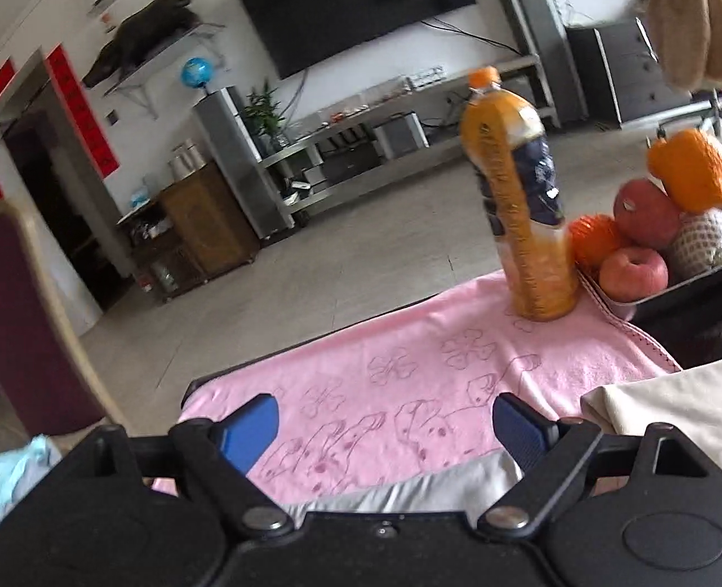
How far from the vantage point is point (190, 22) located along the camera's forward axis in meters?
1.707

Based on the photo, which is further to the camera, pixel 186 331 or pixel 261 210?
pixel 261 210

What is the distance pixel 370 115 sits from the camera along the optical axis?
203.7 centimetres

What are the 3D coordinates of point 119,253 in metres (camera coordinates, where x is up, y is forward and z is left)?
(0.370, 3.313, 2.214)

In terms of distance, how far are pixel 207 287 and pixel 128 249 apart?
66.0 centimetres

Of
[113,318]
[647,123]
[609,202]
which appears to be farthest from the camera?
[113,318]

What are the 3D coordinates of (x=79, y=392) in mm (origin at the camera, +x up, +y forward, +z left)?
(-162, 565, 479)

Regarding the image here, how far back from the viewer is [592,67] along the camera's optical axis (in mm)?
1687

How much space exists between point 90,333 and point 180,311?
1.473 metres

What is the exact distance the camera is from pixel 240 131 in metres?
2.114

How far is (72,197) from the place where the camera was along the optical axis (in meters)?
2.981

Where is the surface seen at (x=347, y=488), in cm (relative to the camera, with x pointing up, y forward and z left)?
(-20.2, 39.6, 1.6)

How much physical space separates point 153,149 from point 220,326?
1360 mm

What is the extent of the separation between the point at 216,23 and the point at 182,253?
140.8 cm

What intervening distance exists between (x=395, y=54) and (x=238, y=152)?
1.034 meters

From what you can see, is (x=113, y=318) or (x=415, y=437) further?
(x=113, y=318)

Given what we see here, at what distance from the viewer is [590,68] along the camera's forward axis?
170.6 cm

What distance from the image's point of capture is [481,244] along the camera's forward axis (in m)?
1.435

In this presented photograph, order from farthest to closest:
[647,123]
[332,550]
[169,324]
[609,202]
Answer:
[169,324]
[647,123]
[609,202]
[332,550]

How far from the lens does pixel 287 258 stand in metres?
2.170

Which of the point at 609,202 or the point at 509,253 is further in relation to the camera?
the point at 609,202

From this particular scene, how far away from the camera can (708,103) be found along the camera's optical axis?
1467 mm

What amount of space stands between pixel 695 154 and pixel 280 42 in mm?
2216
